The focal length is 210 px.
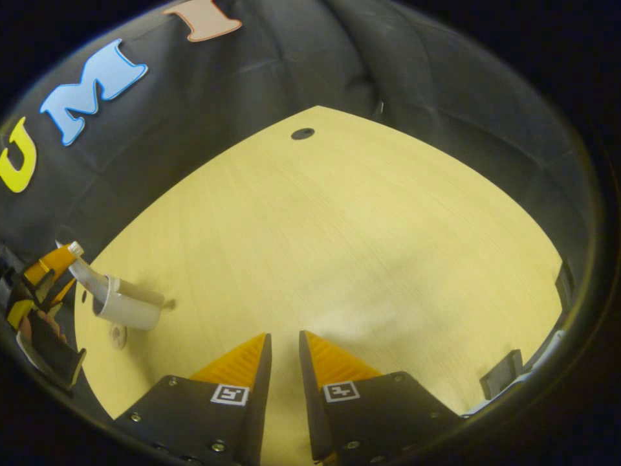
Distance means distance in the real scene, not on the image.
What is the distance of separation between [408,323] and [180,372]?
0.294 m

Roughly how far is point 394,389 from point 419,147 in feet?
1.300

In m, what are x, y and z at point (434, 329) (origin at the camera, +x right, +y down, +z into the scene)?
(0.129, 0.102, 0.165)

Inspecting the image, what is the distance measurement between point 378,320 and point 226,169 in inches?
17.63

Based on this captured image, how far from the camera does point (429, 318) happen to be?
0.174 metres

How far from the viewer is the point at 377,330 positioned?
0.183 metres

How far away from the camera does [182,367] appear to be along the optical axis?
192mm

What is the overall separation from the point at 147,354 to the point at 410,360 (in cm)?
36.6

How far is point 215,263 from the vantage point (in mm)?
288

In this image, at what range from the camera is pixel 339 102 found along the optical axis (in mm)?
594

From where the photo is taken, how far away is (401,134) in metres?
0.358

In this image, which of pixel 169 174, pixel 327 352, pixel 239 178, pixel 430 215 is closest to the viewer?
pixel 327 352

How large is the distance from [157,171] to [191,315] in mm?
502

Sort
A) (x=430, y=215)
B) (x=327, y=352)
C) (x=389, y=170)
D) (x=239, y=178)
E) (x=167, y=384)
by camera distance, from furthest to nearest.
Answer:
(x=239, y=178), (x=389, y=170), (x=430, y=215), (x=327, y=352), (x=167, y=384)

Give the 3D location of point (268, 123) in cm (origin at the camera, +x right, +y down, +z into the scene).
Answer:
(-10.9, -37.9, 56.2)

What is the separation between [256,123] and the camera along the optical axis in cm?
54.1

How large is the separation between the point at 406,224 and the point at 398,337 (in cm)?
14.8

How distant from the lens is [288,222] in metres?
0.299

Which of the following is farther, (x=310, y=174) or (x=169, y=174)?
(x=169, y=174)

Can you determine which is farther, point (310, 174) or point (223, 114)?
point (223, 114)

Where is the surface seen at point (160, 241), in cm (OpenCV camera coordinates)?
(-30.2, 1.1, 35.7)

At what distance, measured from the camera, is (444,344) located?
15.2 centimetres

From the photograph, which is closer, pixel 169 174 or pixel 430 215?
pixel 430 215
